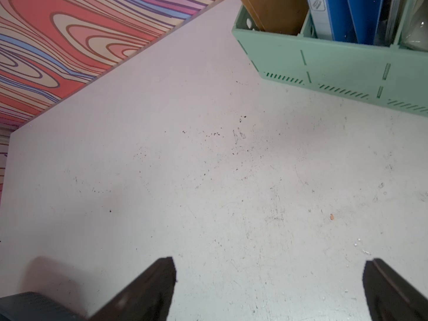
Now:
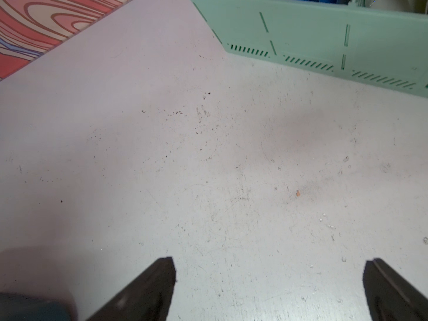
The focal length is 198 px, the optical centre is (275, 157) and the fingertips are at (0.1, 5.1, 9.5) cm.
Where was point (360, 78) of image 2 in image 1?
[396, 106]
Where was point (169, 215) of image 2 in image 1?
[206, 230]
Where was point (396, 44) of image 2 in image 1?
out of view
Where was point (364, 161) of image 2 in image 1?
[400, 188]
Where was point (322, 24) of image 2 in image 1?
[361, 62]
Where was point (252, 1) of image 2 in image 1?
[294, 42]
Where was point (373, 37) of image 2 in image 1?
[413, 74]
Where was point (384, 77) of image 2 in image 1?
[422, 107]
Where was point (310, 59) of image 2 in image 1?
[345, 88]
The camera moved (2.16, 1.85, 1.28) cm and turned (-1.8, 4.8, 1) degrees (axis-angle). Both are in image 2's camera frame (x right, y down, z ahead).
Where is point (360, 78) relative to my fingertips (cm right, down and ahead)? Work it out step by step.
Match in image 1: (396, 106)
Lens distortion: small, but non-square pixels can throw off triangulation
Depth by eye ≈ 21.8 cm
Right of the camera ≈ 9.4 cm
Down from the camera ≈ -8.1 cm
From the fingertips = (right, down, depth) - fingertips = (9.4, -8.1, 21.8) - (0.1, 5.1, 9.5) = (9.3, -13.2, 12.3) cm
If I closed now, would that point be between the fingertips? no
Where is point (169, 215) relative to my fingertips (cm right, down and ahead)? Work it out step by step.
Match in image 1: (206, 230)
Lens distortion: small
Without the rotation = (206, 230) rotated by (1.8, -4.8, -1) degrees = (189, 227)
Shift in x = 189 - 169 = 20 px
Pixels from centre = 189 - 275 = -86 px
Depth = (focal length · move right - pixels from centre · move ahead) / shift = (198 · 2.16 - (-86) · 1.28) / 20 = (427.68 - (-110.08)) / 20 = 537.76 / 20 = 26.9 cm
Right of the camera ≈ -14.4 cm
Down from the camera ≈ 7.3 cm
From the fingertips = (right, down, depth) - fingertips = (-14.4, 7.3, 26.9) - (0.1, 5.1, 9.5) = (-14.5, 2.2, 17.4) cm
If I closed now, would that point be between the fingertips? no
